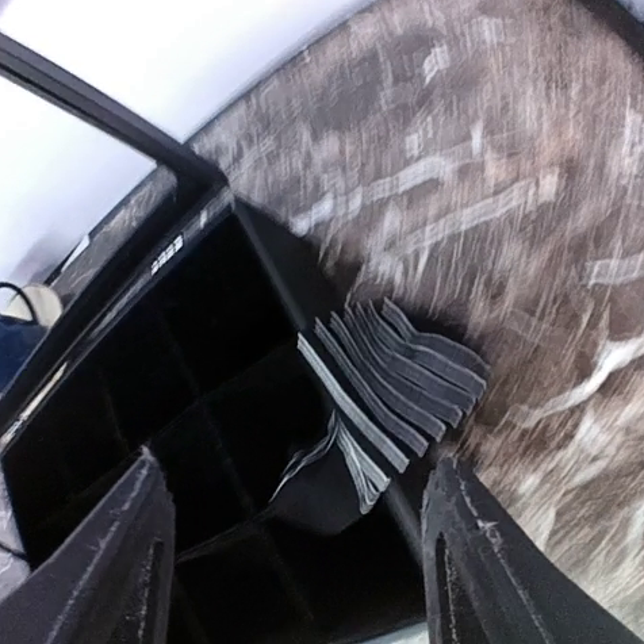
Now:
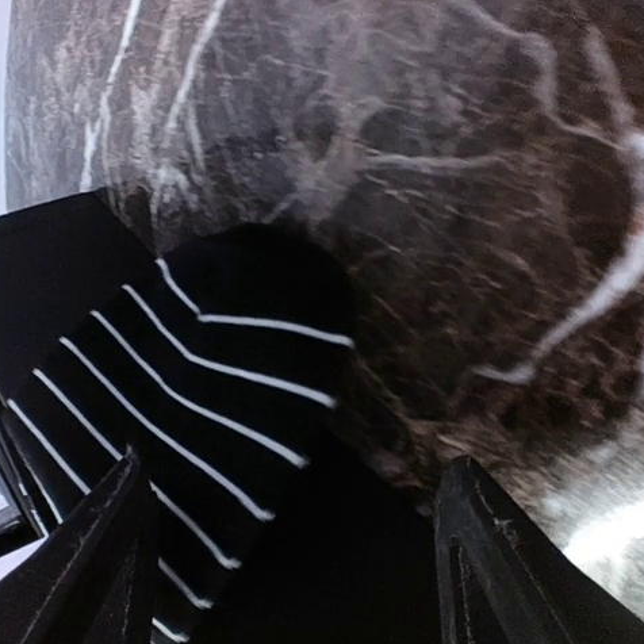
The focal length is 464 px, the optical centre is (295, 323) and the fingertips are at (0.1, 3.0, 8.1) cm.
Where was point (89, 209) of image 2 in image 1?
[296, 250]
